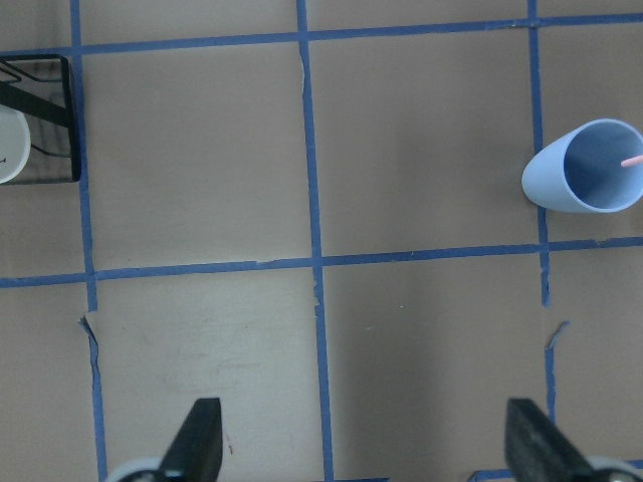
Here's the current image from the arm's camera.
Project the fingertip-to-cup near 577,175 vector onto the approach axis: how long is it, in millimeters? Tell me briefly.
It's 333 mm.
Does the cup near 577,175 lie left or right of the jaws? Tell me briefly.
From what I can see, right.
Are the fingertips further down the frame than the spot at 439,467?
No.
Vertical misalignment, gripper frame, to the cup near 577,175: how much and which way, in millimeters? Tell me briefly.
The cup near 577,175 is 90 mm up.
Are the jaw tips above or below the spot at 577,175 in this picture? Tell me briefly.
In the picture, the jaw tips are below the spot at 577,175.
